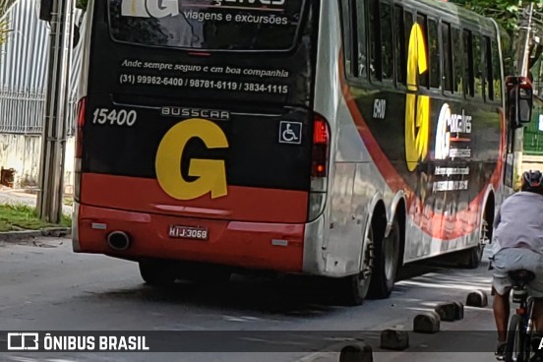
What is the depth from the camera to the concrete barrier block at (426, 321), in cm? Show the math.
Edges: (412, 322), (440, 322)
Real size across the line of sight ≈ 24.6 cm
Apparent size = 440 − 412 = 28 px
Focal length ≈ 1280 px
Depth = focal length × real size / apparent size = 1280 × 24.6 / 28 = 1124.6 cm
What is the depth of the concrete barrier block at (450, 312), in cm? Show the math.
Edges: (434, 309), (464, 309)
Real size across the line of sight ≈ 29.2 cm
Apparent size = 464 − 434 = 30 px
Depth = focal length × real size / apparent size = 1280 × 29.2 / 30 = 1245.9 cm
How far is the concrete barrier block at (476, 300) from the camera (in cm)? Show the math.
Edges: (465, 299), (488, 299)
Real size across the line of sight ≈ 24.1 cm
Apparent size = 488 − 465 = 23 px
Depth = focal length × real size / apparent size = 1280 × 24.1 / 23 = 1341.2 cm
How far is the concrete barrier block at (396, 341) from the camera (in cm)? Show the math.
Edges: (379, 339), (409, 339)
Real size across the line of sight ≈ 24.2 cm
Apparent size = 409 − 379 = 30 px
Depth = focal length × real size / apparent size = 1280 × 24.2 / 30 = 1032.5 cm
